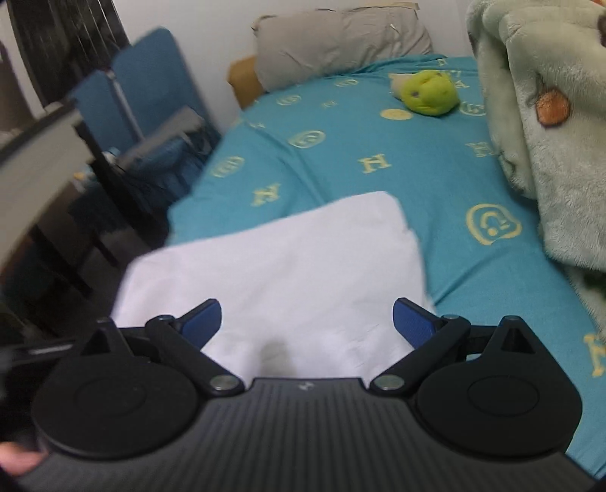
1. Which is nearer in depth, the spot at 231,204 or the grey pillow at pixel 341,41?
spot at 231,204
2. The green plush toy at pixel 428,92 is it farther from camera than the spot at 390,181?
Yes.
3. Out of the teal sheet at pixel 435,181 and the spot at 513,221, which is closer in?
spot at 513,221
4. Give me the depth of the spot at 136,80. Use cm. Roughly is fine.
104
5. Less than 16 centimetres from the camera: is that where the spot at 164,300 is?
No.
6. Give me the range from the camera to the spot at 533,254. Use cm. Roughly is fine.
23
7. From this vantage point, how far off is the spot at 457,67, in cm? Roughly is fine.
72
